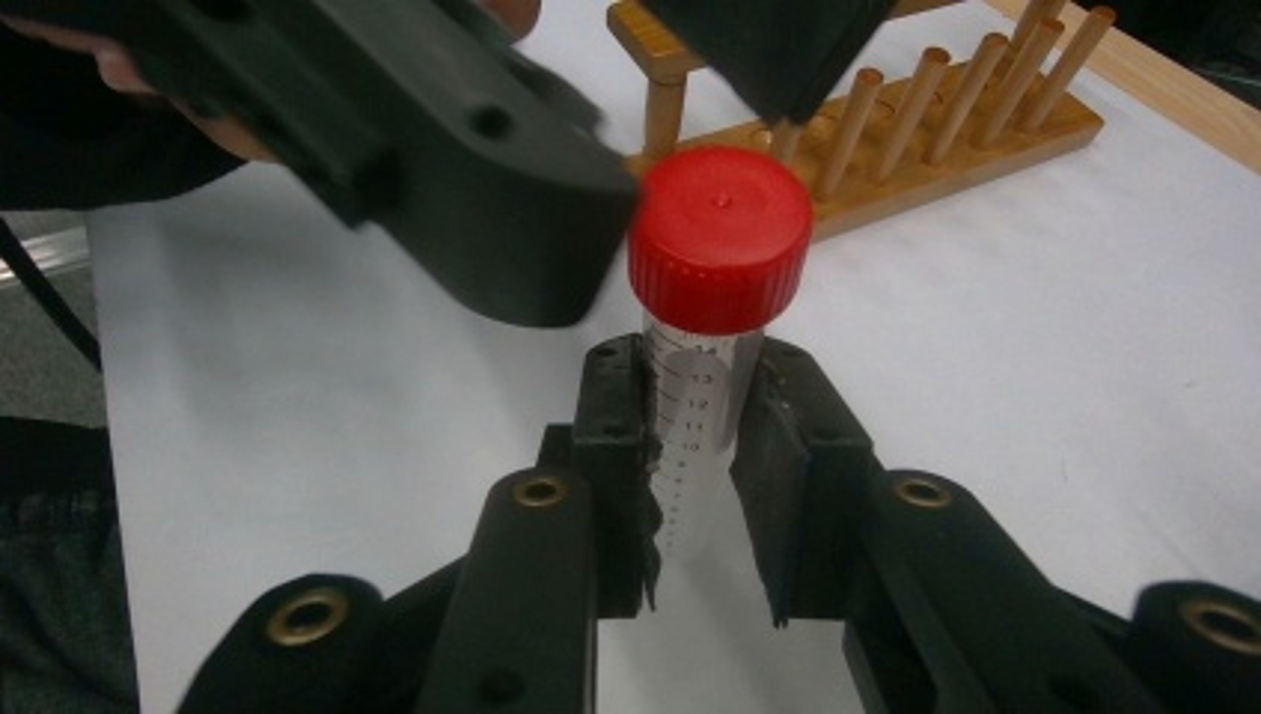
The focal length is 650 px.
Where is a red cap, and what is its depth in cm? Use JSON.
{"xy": [724, 218], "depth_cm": 5.9}
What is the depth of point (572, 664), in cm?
4.9
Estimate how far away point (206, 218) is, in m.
0.272
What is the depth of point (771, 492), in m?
0.082
